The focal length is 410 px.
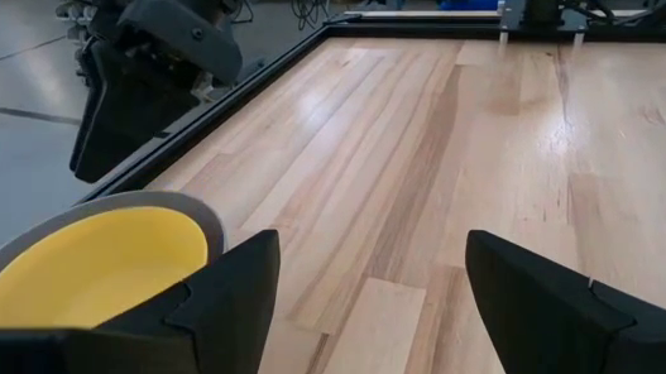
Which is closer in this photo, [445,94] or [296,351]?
[296,351]

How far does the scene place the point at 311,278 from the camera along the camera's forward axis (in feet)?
0.951

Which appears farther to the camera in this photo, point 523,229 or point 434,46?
point 434,46

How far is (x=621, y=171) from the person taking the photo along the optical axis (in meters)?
0.352

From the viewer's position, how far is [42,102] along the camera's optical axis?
9.515ft

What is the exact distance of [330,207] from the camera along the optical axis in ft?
1.164

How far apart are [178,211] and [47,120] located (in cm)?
301.0

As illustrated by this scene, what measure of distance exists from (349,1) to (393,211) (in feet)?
11.133

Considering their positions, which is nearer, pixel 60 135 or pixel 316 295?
pixel 316 295

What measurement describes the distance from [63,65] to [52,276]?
4129 mm

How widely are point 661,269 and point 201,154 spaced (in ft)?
1.384

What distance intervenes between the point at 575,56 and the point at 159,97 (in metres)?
0.578

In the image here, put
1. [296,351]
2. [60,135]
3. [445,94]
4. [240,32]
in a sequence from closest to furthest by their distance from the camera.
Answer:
[296,351]
[445,94]
[60,135]
[240,32]

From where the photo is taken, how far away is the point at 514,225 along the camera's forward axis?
12.26 inches

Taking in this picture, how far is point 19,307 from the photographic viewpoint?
0.776ft

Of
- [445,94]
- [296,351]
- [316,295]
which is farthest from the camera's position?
[445,94]

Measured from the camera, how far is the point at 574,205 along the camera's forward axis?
0.323 meters

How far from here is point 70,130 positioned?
8.228 ft

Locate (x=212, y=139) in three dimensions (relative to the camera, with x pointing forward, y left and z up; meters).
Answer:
(0.486, 0.142, 0.056)

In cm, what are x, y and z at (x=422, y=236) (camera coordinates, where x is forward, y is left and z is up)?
(31.3, -6.8, -3.8)

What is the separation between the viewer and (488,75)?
0.555 metres

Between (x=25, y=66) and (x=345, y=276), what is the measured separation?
175.11 inches

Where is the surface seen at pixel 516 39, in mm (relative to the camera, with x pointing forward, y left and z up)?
(651, -296, 238)
